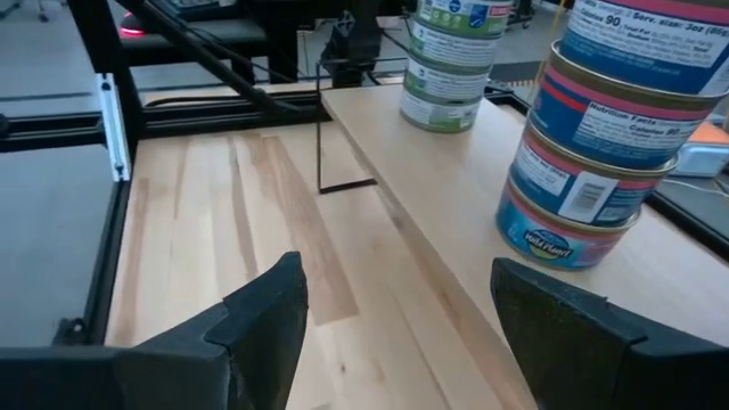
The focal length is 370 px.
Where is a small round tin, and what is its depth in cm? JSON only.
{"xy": [567, 245], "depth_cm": 22.9}
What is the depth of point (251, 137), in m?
0.619
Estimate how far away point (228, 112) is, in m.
0.650
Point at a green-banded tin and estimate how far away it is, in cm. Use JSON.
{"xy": [434, 83], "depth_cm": 35.0}
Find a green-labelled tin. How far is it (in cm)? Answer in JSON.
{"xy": [469, 21], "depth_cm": 31.0}
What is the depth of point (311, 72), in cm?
94.6
